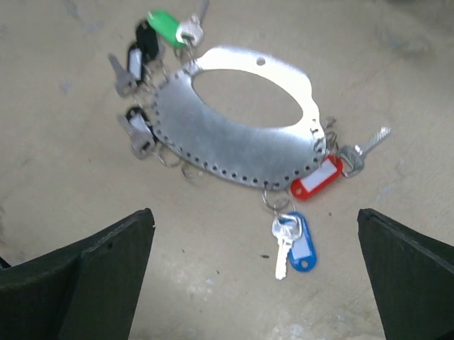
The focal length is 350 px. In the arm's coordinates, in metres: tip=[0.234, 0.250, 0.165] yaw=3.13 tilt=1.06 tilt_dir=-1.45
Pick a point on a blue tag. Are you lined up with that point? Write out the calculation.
Blue tag: pixel (302, 252)
Spot straight below the gripper: (298, 222)
Offset right in the image: about 0.003 m
Offset up in the image: about -0.024 m
Image right, in the arm's axes = (cos(yaw), sin(yaw)) = (cos(3.13), sin(3.13)) = (-1.000, 0.012)
Image up, in the arm's axes = (-sin(yaw), cos(yaw)) = (-0.012, -1.000)
Move = offset right * image right + offset up * image up = 0.003 * (-1.000, 0.012) + (-0.024) * (-0.012, -1.000) = (-0.003, 0.024) m
Goal = tip + move = (0.234, 0.250) + (-0.003, 0.024) = (0.231, 0.274) m
Length of the move = sqrt((-0.003)^2 + 0.024^2) = 0.024 m
Lined up (within 0.02 m)? 0.024 >= 0.02, so no
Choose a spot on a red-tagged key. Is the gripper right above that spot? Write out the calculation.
Red-tagged key: pixel (307, 185)
Spot straight below the gripper: (298, 222)
Offset right in the image: about 0.009 m
Offset up in the image: about 0.030 m
Image right, in the arm's axes = (cos(yaw), sin(yaw)) = (cos(3.13), sin(3.13)) = (-1.000, 0.012)
Image up, in the arm's axes = (-sin(yaw), cos(yaw)) = (-0.012, -1.000)
Move = offset right * image right + offset up * image up = 0.009 * (-1.000, 0.012) + 0.030 * (-0.012, -1.000) = (-0.009, -0.030) m
Goal = tip + move = (0.234, 0.250) + (-0.009, -0.030) = (0.225, 0.220) m
Length of the move = sqrt((-0.009)^2 + (-0.030)^2) = 0.031 m
Lined up (within 0.02 m)? 0.031 >= 0.02, so no
